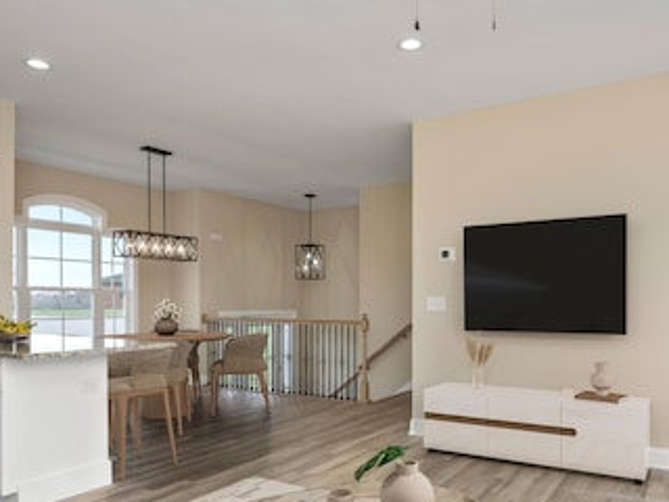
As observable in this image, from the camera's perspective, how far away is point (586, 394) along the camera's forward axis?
12.2 feet

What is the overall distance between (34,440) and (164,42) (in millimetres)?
2549

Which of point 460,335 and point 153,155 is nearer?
point 460,335

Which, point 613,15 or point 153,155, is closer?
point 613,15

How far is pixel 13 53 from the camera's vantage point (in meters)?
3.95

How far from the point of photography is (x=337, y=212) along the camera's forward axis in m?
9.59

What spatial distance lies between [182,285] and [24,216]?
2230 mm

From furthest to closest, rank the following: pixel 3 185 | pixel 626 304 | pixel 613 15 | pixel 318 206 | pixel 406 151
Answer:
1. pixel 318 206
2. pixel 406 151
3. pixel 3 185
4. pixel 626 304
5. pixel 613 15

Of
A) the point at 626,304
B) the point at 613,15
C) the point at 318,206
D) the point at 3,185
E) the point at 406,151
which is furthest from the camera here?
the point at 318,206

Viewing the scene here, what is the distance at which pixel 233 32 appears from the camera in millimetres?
3571

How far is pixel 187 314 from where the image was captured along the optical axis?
26.7ft

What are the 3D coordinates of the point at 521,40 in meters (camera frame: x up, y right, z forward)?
(1.28, 1.17, 3.54)

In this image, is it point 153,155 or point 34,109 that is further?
point 153,155

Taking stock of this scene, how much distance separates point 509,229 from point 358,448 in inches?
85.3

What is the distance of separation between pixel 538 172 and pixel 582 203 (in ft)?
1.43

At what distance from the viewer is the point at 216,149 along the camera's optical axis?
6225mm

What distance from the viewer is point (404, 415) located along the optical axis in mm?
5822

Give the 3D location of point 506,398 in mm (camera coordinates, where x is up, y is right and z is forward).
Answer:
(-1093, 1277, 3928)

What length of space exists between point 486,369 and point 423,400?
0.59 meters

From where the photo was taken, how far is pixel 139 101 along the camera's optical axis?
15.8ft

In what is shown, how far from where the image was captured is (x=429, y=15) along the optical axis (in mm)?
3305

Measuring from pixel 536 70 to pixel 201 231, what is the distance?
215 inches

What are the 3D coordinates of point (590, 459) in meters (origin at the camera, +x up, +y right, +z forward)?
(-1.41, 1.74, 3.53)
